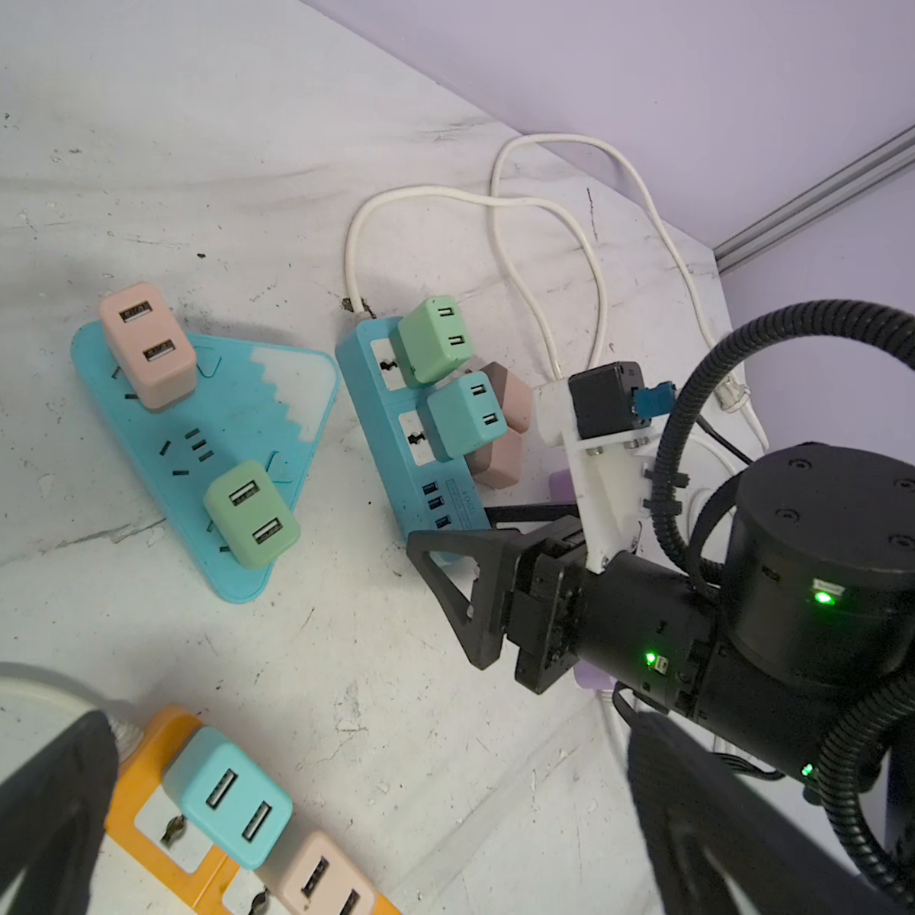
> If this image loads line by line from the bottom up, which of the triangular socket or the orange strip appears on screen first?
the orange strip
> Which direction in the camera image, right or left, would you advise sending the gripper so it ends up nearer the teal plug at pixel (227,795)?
left
